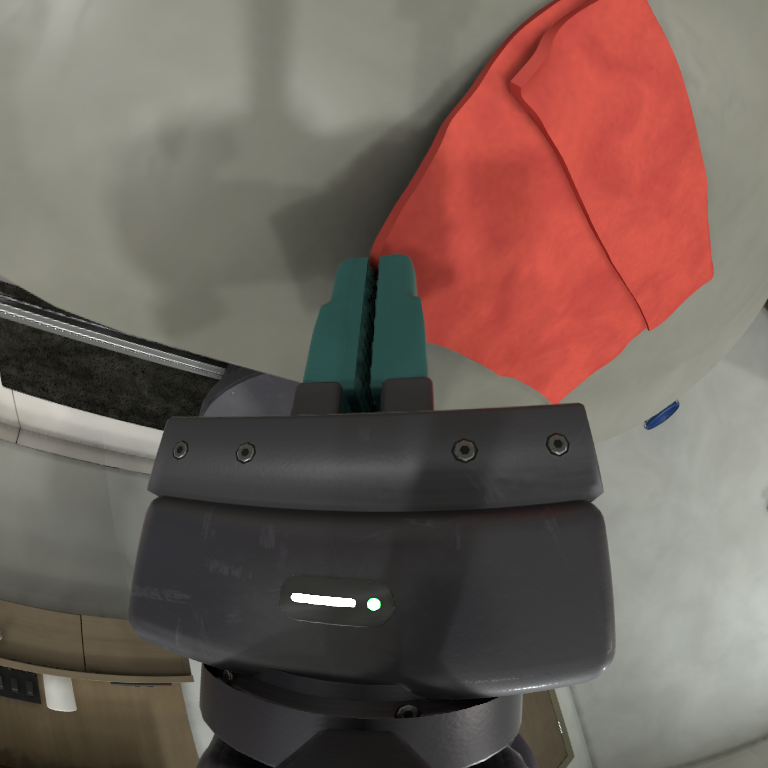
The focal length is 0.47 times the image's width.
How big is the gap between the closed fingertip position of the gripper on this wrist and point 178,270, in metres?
0.088

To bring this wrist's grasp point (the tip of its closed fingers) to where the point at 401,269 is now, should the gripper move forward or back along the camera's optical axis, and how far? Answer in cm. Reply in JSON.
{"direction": "back", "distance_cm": 2.3}

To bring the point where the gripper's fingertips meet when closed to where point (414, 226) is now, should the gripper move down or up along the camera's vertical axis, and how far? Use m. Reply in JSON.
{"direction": "up", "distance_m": 0.024}

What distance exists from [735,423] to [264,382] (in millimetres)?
2390

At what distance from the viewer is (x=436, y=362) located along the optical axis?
0.744 feet

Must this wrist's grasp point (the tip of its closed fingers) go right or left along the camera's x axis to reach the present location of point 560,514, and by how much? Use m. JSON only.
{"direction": "right", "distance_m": 0.030}

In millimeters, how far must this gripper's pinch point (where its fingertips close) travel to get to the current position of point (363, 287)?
25

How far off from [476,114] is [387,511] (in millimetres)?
129

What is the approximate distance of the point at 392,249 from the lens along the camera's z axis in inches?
4.64

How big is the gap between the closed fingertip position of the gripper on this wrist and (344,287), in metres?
0.027

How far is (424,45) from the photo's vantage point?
8.5 cm

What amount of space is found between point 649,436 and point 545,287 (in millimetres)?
2281

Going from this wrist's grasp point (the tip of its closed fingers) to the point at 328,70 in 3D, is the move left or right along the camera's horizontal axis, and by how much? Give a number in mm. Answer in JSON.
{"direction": "left", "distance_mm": 18}

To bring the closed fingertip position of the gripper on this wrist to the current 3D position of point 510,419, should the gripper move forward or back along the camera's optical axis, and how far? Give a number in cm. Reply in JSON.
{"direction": "back", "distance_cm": 6.2}

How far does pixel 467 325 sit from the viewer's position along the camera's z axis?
17.7 centimetres

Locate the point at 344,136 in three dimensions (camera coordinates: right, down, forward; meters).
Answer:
(-0.014, -0.089, 0.108)

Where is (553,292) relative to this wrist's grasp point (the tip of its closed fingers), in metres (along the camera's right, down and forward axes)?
(0.100, -0.022, 0.062)

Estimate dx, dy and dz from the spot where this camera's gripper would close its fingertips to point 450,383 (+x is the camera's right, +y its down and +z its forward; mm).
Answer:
(47, 31, 122)

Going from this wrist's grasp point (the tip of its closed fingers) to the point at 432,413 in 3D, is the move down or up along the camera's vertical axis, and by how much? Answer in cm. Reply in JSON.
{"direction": "down", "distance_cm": 3.7}

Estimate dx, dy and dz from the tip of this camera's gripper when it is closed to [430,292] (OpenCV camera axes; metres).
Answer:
(0.020, -0.007, 0.017)
